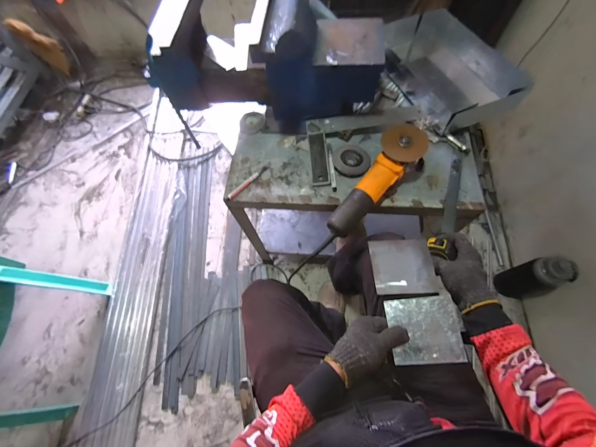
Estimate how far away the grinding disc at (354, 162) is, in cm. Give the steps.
Opposite edges: (332, 160), (371, 160)
Actual span across the view ≈ 9.6 cm
Span in pixels = 371 - 332 = 39 px
Focal length ≈ 270 px
Distance from the camera = focal length * actual span / span in pixels = 270 * 9.6 / 39 = 66.5 cm
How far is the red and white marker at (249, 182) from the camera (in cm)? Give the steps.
Opposite edges: (226, 200), (269, 165)
Actual span across the view ≈ 13.9 cm
Span in pixels = sqrt((269 - 226)^2 + (200 - 165)^2) = 55 px
Distance from the camera = focal length * actual span / span in pixels = 270 * 13.9 / 55 = 68.2 cm
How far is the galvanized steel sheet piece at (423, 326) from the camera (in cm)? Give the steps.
Opposite edges: (387, 322), (458, 311)
Actual span across the view ≈ 12.0 cm
Span in pixels = sqrt((458 - 387)^2 + (322 - 311)^2) = 72 px
Distance from the camera = focal length * actual span / span in pixels = 270 * 12.0 / 72 = 45.0 cm
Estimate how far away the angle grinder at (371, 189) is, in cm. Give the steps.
Opposite edges: (415, 125), (344, 237)
Actual span across the view ≈ 29.6 cm
Span in pixels = sqrt((415 - 344)^2 + (237 - 125)^2) = 133 px
Distance from the camera = focal length * actual span / span in pixels = 270 * 29.6 / 133 = 60.1 cm
